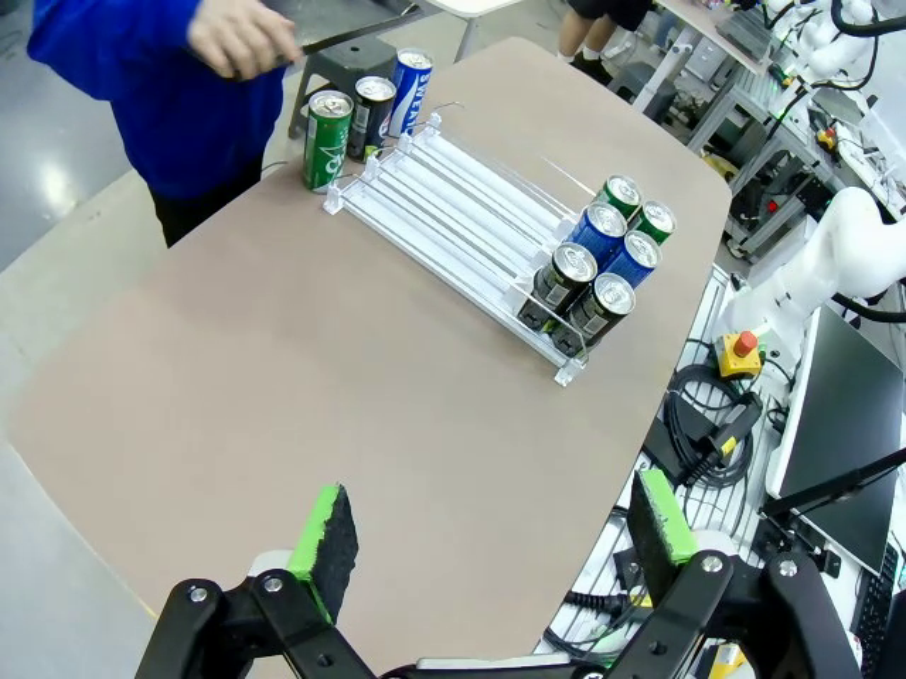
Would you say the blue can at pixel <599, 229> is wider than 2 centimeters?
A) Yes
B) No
A
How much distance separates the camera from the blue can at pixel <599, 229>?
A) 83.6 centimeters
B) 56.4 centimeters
B
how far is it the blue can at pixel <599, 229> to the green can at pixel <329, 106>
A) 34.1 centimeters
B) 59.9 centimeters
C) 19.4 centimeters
A
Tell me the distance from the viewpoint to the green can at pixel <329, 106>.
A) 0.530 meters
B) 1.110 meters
A
